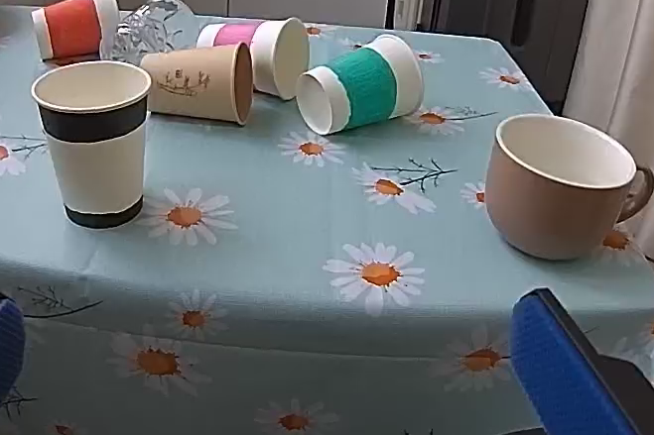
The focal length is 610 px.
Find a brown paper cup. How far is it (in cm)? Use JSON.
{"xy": [199, 84], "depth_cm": 49.6}
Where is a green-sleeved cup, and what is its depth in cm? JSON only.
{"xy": [358, 84], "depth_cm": 49.5}
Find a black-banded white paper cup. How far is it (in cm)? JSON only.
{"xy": [92, 143], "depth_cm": 35.2}
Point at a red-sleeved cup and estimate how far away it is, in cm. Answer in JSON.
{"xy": [73, 22], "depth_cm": 61.8}
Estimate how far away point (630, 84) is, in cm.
110.7
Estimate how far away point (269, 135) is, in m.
0.513
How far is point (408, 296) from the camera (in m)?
0.343
